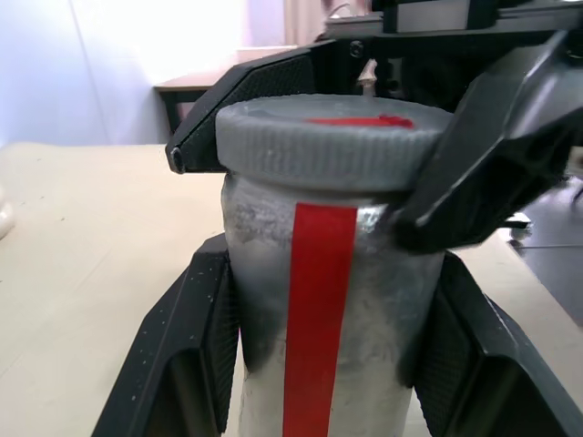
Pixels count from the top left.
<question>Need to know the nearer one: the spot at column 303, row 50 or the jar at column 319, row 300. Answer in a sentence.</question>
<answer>Between the jar at column 319, row 300 and the spot at column 303, row 50, the nearer to the camera turns out to be the jar at column 319, row 300.</answer>
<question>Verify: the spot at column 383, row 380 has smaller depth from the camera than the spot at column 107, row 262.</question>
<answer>yep</answer>
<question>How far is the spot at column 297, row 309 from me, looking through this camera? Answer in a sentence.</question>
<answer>The image puts the spot at column 297, row 309 at a depth of 63 mm.</answer>
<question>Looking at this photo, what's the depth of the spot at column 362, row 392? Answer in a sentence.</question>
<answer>Along the camera's viewing axis, the spot at column 362, row 392 is 69 mm out.</answer>
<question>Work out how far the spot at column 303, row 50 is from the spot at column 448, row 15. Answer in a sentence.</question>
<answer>The direct distance between the spot at column 303, row 50 and the spot at column 448, row 15 works out to 39 mm.</answer>
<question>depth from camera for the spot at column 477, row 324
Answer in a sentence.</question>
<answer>Looking through the camera, the spot at column 477, row 324 is about 61 mm away.</answer>
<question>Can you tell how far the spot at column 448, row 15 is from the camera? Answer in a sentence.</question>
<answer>The camera's distance to the spot at column 448, row 15 comes out to 94 mm.</answer>
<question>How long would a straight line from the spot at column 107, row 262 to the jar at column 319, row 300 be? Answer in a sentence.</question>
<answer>A straight line from the spot at column 107, row 262 to the jar at column 319, row 300 would be 322 mm long.</answer>
